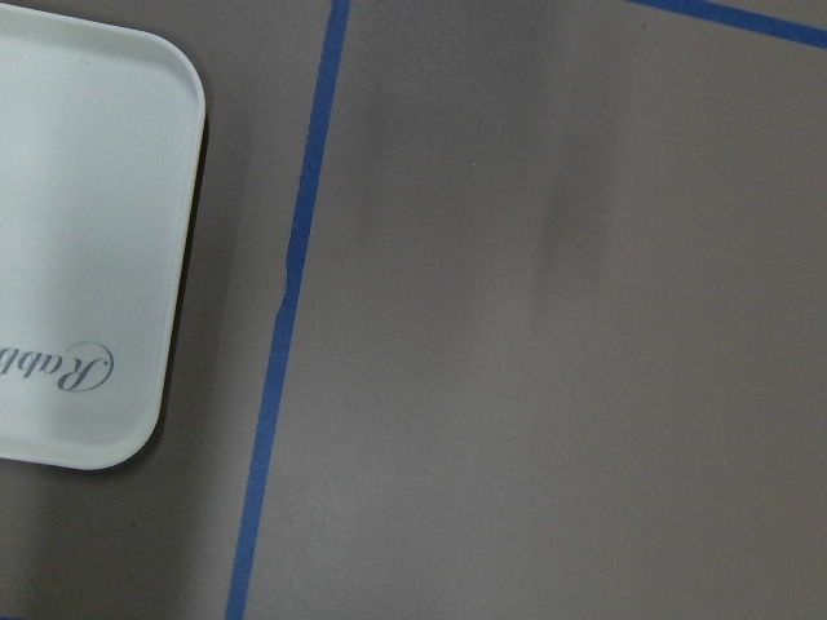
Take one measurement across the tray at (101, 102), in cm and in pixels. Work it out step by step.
Real span: about 22.7 cm
Edges: (102, 25), (102, 466)
Span in pixels = 466 - 25 = 441 px
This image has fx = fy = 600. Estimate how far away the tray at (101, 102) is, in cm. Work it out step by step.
Distance = focal length * real span / span in pixels = 600 * 22.7 / 441 = 30.9 cm
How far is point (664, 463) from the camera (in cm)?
34.6
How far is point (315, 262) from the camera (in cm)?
32.2
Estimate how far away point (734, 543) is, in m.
0.353
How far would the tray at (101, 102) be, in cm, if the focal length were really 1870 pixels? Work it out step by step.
Distance = focal length * real span / span in pixels = 1870 * 22.7 / 441 = 96.3 cm
